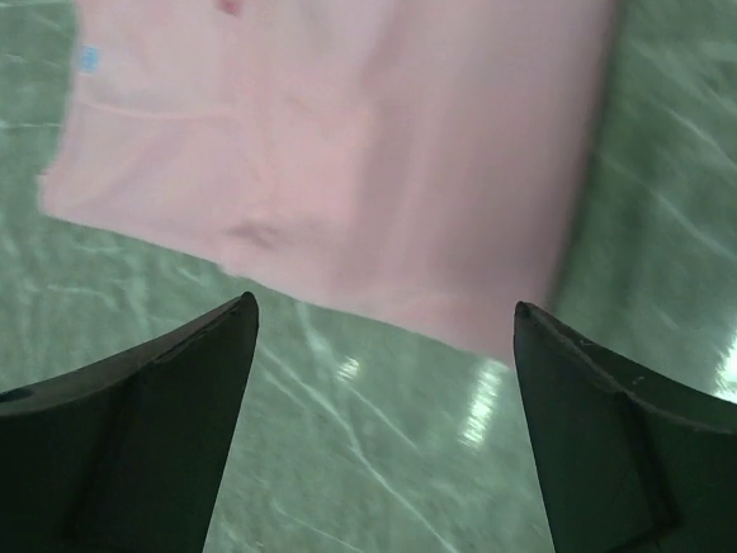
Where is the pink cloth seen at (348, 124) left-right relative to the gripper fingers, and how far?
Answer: left by 1.0 in
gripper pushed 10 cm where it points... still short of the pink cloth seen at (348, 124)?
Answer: yes
